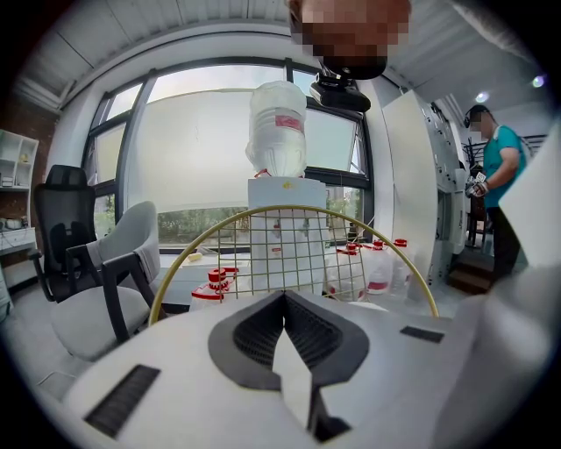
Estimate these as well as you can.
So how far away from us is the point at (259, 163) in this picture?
51.2 centimeters
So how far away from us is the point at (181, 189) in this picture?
100.6 centimeters
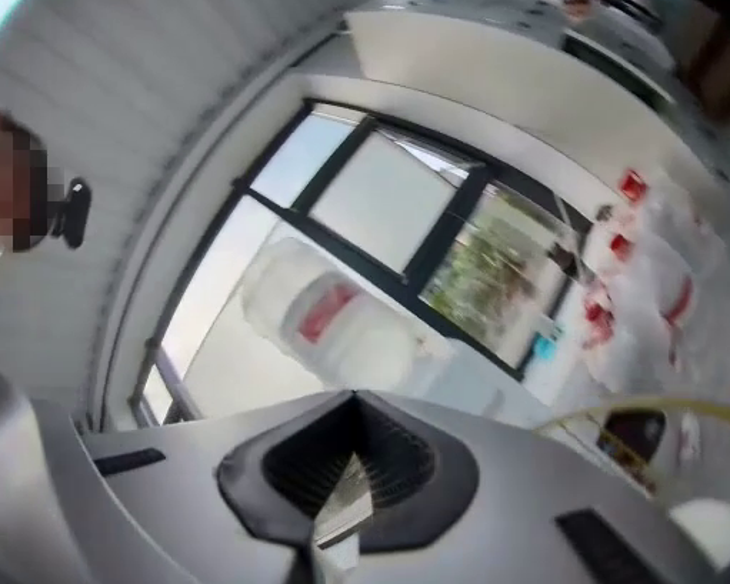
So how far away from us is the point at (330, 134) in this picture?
137.6 centimeters
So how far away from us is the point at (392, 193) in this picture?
124.1 centimeters
